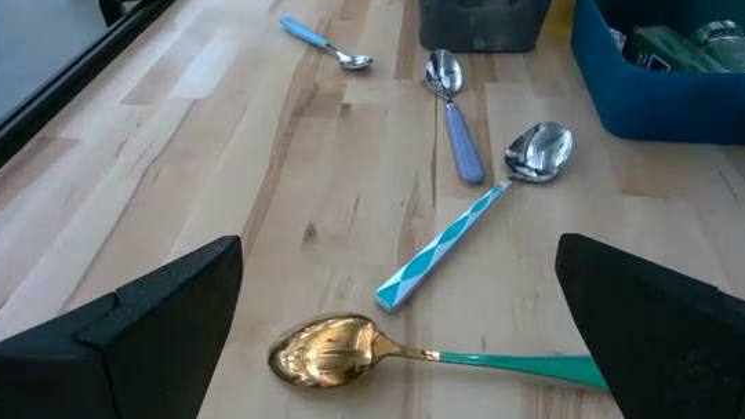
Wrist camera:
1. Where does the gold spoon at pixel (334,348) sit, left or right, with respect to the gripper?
left
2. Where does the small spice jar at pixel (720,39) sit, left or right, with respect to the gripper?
right
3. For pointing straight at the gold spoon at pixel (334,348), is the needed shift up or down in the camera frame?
down
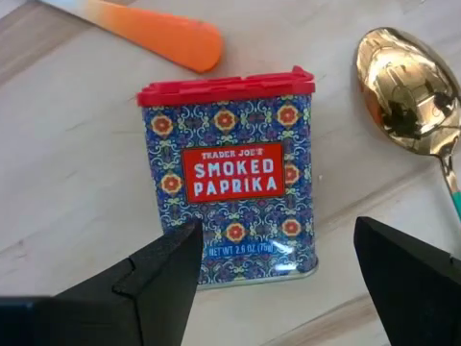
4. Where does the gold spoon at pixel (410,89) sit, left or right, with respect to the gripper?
right
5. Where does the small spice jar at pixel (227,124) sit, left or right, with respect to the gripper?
left
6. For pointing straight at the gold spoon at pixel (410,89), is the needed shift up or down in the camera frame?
up
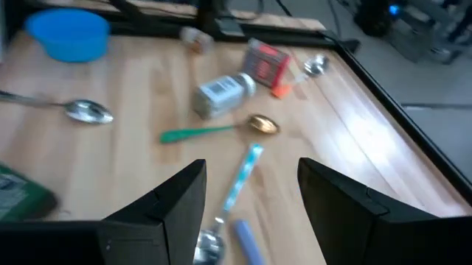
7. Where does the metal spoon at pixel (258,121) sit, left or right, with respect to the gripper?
right
